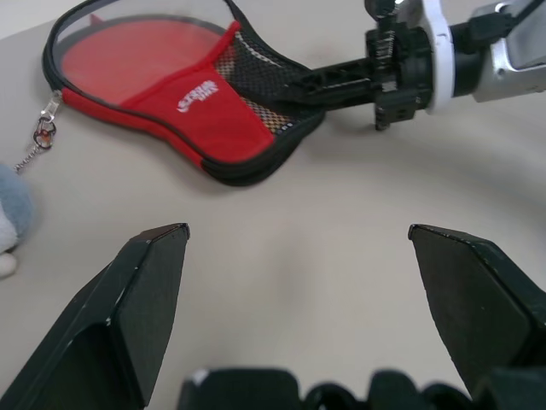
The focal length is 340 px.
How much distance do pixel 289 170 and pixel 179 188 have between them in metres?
0.083

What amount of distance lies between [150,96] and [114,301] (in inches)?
9.09

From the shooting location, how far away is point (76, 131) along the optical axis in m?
0.254

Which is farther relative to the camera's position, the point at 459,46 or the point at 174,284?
the point at 459,46

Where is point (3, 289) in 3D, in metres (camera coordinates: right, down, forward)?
(-0.147, 0.046, 0.180)

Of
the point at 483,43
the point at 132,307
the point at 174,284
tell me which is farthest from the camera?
the point at 483,43

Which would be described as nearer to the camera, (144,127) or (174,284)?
(174,284)

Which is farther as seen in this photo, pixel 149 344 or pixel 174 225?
pixel 174 225

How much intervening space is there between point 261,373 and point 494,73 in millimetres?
229

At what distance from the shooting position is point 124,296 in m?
0.062

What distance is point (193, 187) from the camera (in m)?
0.237

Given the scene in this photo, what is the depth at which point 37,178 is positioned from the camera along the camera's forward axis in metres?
0.225

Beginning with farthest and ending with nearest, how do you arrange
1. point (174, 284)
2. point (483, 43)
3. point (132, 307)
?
point (483, 43) → point (174, 284) → point (132, 307)

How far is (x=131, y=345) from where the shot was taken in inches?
2.47

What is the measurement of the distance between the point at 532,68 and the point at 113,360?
25.5cm

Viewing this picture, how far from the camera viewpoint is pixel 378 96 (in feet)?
0.743

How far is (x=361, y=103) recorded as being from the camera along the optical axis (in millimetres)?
247

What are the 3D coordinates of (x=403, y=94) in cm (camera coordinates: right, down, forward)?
(8.4, -7.3, 21.9)

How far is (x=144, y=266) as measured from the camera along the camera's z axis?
0.070 meters

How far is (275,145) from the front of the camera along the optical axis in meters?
0.233

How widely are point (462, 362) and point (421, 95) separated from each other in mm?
187

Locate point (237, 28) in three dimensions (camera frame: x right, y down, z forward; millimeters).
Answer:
(-34, -165, 311)

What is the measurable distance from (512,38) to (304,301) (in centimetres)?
19.7
